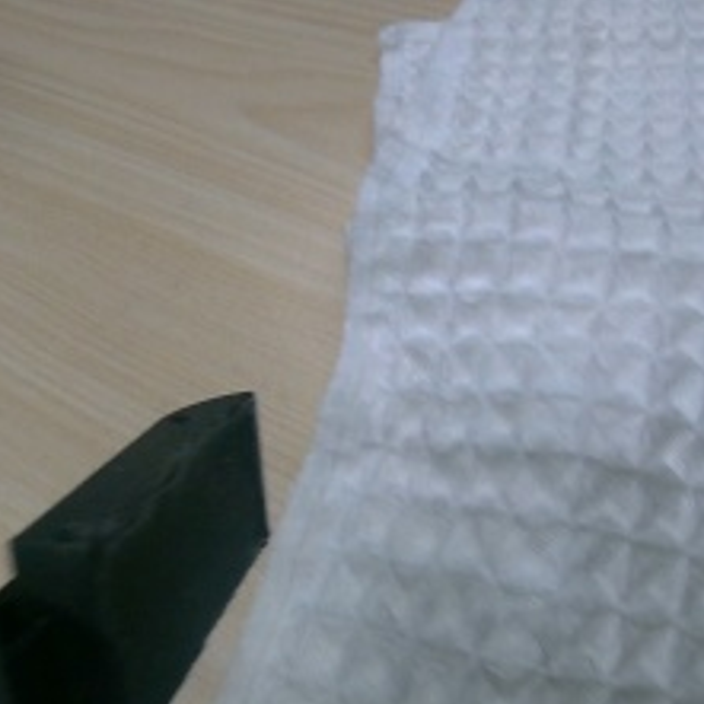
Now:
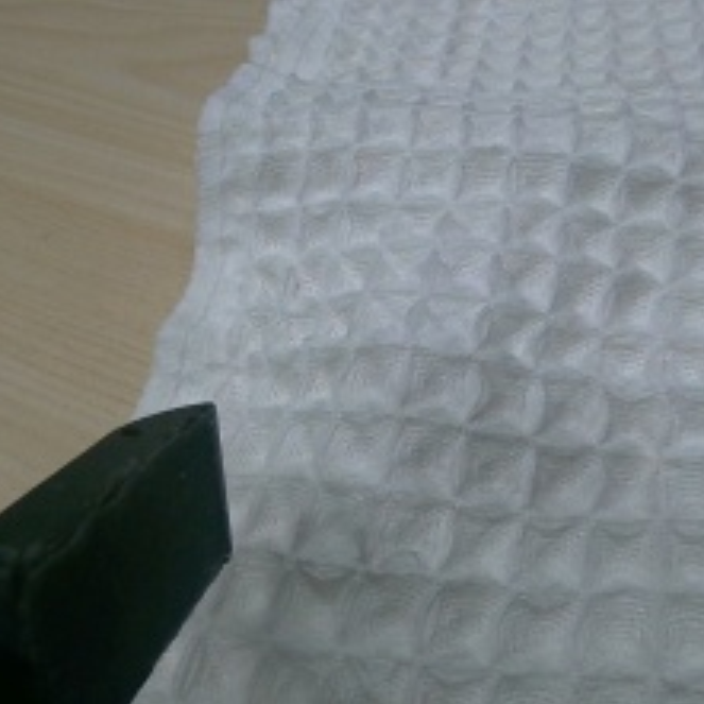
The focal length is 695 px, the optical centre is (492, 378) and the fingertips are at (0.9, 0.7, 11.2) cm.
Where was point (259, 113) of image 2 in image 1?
[413, 196]
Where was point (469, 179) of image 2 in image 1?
[617, 279]
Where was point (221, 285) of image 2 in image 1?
[369, 361]
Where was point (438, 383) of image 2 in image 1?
[606, 492]
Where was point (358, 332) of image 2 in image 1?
[524, 433]
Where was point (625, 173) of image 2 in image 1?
out of view
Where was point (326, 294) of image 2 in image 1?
[482, 386]
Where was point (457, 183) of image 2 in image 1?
[607, 283]
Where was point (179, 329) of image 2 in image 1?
[336, 406]
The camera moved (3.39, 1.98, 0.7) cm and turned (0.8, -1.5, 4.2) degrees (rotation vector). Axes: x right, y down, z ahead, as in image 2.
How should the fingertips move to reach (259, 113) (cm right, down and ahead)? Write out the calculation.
Match in image 1: (413, 196)
Lens distortion: small
With the camera's turn undone = (413, 196) rotated by (-0.8, 1.5, -4.2) degrees = (419, 212)
Disparity in x = 419 - 259 = 160 px
Pixels from centre = 419 - 492 = -73 px
Depth = (focal length · move right - pixels from centre · move ahead) / disparity = (695 · 3.39 - (-73) · 0.7) / 160 = (2356.05 - (-51.1)) / 160 = 2407.15 / 160 = 15.0 cm
Right of the camera = (x - centre x) · depth / focal length = (259 - 492) · 15.0 / 695 = -5.0 cm
Down from the camera = (y - centre y) · depth / focal length = (113 - 378) · 15.0 / 695 = -5.7 cm
From the fingertips = (right, down, depth) - fingertips = (-5.0, -5.7, 15.0) - (0.9, 0.7, 11.2) = (-5.9, -6.4, 3.8) cm
Between the fingers? no
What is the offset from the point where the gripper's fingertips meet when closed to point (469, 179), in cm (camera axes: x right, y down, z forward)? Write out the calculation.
Match in image 1: (617, 279)
Lens distortion: small
With the camera's turn undone = (617, 279) rotated by (-0.8, 1.5, -4.2) degrees = (628, 279)
Disparity in x = 628 - 469 = 159 px
Pixels from centre = 628 - 492 = 136 px
Depth = (focal length · move right - pixels from centre · move ahead) / disparity = (695 · 3.39 - 136 · 0.7) / 159 = (2356.05 - 95.2) / 159 = 2260.85 / 159 = 14.2 cm
Right of the camera = (x - centre x) · depth / focal length = (469 - 492) · 14.2 / 695 = -0.5 cm
Down from the camera = (y - centre y) · depth / focal length = (179 - 378) · 14.2 / 695 = -4.1 cm
From the fingertips = (right, down, depth) - fingertips = (-0.5, -4.1, 14.2) - (0.9, 0.7, 11.2) = (-1.4, -4.8, 3.0) cm
Between the fingers? no
